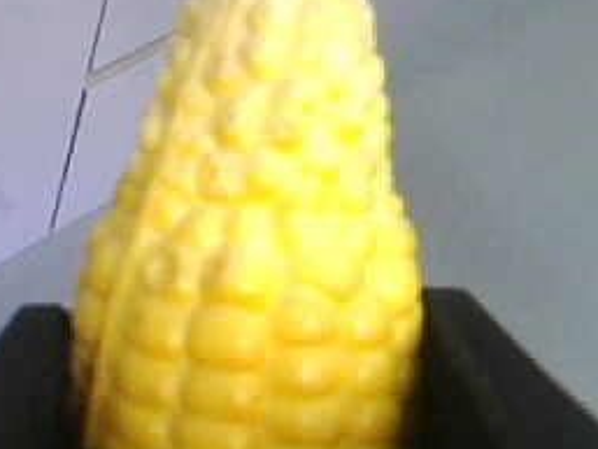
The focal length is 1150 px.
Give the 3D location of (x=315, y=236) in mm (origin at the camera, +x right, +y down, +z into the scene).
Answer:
(1, 1, 103)

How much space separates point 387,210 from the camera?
0.359 feet

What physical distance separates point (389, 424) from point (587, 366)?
1.414 m

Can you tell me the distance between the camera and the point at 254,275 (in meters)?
0.100

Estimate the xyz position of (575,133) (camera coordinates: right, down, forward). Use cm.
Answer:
(38.2, -12.8, 160.8)

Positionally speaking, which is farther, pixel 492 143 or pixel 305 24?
pixel 492 143

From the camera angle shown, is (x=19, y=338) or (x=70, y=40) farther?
(x=70, y=40)

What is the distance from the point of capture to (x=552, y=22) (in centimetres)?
167.5

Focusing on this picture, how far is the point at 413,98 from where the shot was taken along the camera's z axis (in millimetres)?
1555

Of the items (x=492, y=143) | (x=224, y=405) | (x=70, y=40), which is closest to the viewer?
(x=224, y=405)

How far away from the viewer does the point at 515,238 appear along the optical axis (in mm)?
1515

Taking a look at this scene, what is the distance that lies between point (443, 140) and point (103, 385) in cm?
145.7

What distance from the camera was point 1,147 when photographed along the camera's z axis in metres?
0.924

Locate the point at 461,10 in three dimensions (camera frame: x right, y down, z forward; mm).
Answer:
(235, -308, 1637)

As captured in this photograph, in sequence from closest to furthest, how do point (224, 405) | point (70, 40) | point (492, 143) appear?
point (224, 405)
point (70, 40)
point (492, 143)

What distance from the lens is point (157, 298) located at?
102 millimetres

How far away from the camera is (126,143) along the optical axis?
1126mm

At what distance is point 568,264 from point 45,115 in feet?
2.709

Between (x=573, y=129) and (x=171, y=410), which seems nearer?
(x=171, y=410)

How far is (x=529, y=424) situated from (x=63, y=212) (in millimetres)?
1132

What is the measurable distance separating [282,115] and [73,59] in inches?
30.94

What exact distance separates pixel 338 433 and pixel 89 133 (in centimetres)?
95.0

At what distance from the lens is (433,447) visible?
109 millimetres
